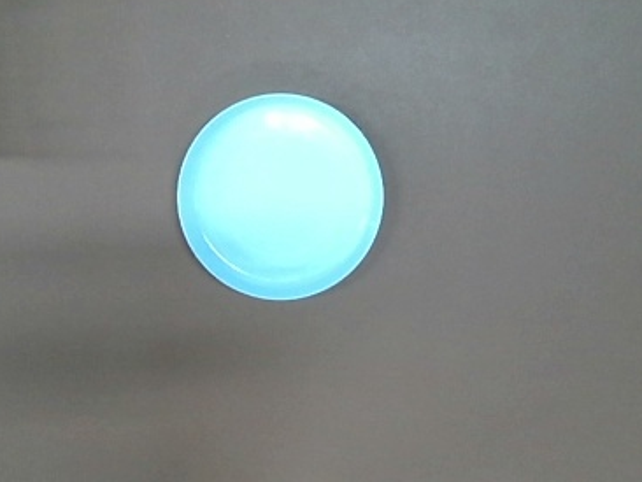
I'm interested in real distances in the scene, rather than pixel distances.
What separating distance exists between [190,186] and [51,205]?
13.3 cm

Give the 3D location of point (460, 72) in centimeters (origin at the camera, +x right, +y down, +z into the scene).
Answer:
(12.2, -14.7, 61.7)

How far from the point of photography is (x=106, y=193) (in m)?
0.62

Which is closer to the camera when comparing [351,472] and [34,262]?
[34,262]

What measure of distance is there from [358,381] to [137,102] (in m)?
0.33

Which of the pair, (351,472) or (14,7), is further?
(351,472)

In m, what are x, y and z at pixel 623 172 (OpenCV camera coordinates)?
(0.273, -0.061, 0.636)

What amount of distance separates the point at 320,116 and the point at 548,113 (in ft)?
0.67

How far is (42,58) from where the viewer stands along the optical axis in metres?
0.60

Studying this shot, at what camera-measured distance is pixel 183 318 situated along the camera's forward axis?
0.64 metres

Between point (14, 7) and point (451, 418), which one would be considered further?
point (451, 418)

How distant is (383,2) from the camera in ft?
1.98

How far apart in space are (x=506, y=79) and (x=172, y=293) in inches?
14.12

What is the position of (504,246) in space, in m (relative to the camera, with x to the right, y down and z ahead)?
(0.169, 0.006, 0.643)

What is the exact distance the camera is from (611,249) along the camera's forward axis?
25.47 inches

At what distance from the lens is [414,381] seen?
0.66 m

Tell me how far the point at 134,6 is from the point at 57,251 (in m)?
0.23

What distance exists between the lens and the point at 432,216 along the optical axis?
2.085 feet

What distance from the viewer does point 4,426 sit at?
0.65m

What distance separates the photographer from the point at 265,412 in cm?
65.8

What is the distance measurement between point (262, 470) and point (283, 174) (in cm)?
29.6
